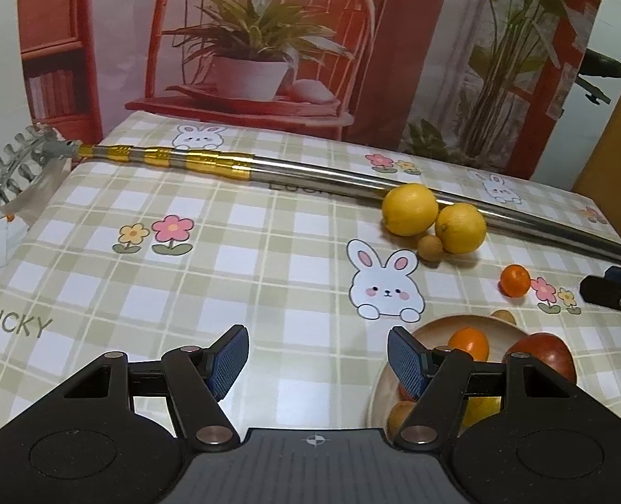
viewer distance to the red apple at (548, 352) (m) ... 0.207
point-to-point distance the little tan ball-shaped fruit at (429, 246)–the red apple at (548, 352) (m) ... 0.160
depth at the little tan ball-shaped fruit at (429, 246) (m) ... 0.332
